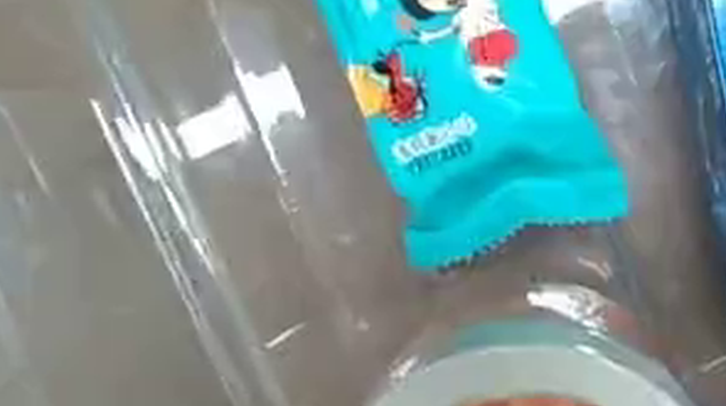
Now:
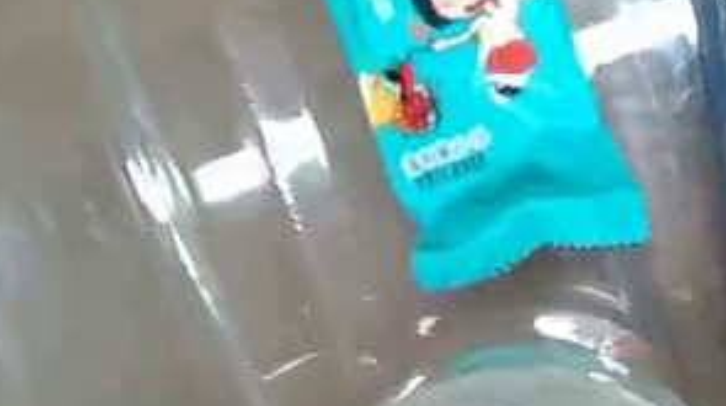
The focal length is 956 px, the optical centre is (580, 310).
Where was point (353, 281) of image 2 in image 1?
[343, 252]
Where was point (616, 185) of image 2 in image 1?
[596, 164]
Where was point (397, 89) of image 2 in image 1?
[385, 81]
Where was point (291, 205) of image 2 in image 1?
[286, 187]
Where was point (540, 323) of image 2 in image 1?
[527, 293]
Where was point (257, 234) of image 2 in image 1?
[247, 209]
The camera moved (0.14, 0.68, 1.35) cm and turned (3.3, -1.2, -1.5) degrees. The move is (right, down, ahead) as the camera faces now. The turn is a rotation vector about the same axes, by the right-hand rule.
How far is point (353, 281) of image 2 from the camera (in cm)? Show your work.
In image 1: (343, 252)
Lens distortion: small
With the camera's turn undone = (343, 252) rotated by (-3.3, 1.2, 1.5) degrees = (365, 301)
Parallax in y = 301 - 281 = 20 px
Pixels from centre = 301 - 310 = -9 px
Depth = (focal length * move down - pixels from centre * move ahead) / parallax = (956 * 0.68 - (-9) * 1.35) / 20 = (650.08 - (-12.15)) / 20 = 662.23 / 20 = 33.1 cm
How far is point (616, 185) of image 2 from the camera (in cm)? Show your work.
In image 1: (596, 164)
Lens distortion: small
With the camera's turn undone = (596, 164) rotated by (-3.3, 1.2, 1.5) degrees = (619, 221)
Parallax in y = 221 - 185 = 36 px
Pixels from centre = 221 - 310 = -89 px
Depth = (focal length * move down - pixels from centre * move ahead) / parallax = (956 * 0.68 - (-89) * 1.35) / 36 = (650.08 - (-120.15)) / 36 = 770.23 / 36 = 21.4 cm
